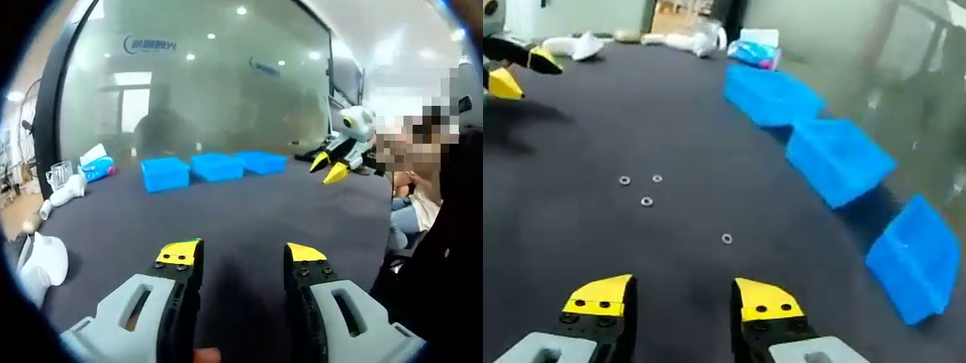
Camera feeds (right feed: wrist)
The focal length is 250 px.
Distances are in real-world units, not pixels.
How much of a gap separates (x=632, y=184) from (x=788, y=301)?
0.603 feet

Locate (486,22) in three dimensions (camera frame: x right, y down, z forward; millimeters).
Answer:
(-282, -191, 157)

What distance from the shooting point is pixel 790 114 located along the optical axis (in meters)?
0.404

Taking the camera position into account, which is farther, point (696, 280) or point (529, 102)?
point (529, 102)

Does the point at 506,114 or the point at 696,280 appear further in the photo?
the point at 506,114

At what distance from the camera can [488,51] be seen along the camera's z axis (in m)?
0.186

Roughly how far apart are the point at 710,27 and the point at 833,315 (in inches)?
28.15

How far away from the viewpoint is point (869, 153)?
1.224 feet

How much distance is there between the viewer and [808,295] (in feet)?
0.663

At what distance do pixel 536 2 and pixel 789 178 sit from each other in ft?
5.853

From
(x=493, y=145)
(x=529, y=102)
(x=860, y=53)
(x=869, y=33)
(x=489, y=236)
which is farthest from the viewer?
(x=860, y=53)

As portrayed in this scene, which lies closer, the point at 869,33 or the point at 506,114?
the point at 506,114

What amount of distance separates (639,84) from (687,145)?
0.168m

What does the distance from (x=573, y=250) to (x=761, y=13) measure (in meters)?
0.829

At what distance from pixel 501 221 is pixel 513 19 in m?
1.759

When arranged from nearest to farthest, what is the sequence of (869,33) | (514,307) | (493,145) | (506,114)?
(514,307) < (493,145) < (506,114) < (869,33)

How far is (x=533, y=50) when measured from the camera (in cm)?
21.9

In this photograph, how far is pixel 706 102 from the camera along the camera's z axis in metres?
0.398

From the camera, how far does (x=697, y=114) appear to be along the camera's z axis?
0.360 metres

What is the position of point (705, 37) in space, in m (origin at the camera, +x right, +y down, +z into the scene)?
(-0.038, -0.352, 0.555)

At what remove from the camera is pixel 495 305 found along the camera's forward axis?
0.340ft

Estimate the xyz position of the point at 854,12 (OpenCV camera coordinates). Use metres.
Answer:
(0.329, -0.379, 0.444)

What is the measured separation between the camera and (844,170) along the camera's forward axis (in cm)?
27.6
